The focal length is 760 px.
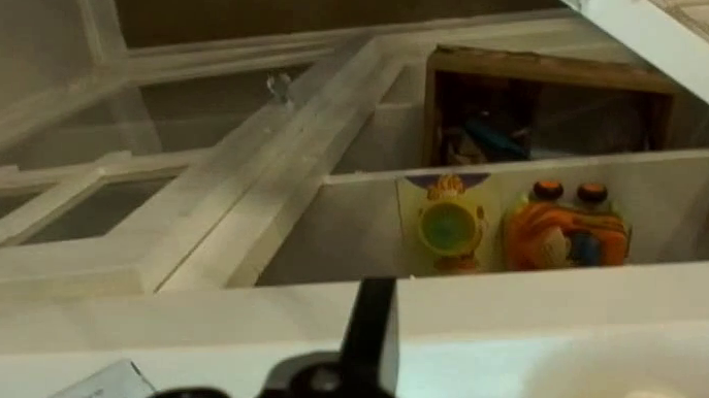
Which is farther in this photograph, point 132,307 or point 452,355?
point 132,307

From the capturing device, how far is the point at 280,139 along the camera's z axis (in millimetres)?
773

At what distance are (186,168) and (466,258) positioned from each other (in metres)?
0.28

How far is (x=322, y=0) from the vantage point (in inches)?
56.65

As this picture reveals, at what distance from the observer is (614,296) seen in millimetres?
366

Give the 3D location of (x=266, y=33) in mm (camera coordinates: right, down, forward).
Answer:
(-163, -318, 1497)

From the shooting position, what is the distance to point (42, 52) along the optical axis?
1339 millimetres

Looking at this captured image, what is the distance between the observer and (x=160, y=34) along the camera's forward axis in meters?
1.54

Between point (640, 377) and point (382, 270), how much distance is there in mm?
442

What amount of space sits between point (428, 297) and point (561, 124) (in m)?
0.75

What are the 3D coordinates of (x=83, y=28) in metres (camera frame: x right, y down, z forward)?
(-0.482, -0.308, 1.455)

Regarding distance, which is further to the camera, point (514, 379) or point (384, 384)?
point (514, 379)

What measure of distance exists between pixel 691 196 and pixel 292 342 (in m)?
0.45

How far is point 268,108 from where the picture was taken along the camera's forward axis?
0.88m

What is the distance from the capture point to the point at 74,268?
21.08 inches

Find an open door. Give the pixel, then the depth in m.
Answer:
(695,62), 0.392 m

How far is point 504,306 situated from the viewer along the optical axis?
0.38 m

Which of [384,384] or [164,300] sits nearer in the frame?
[384,384]
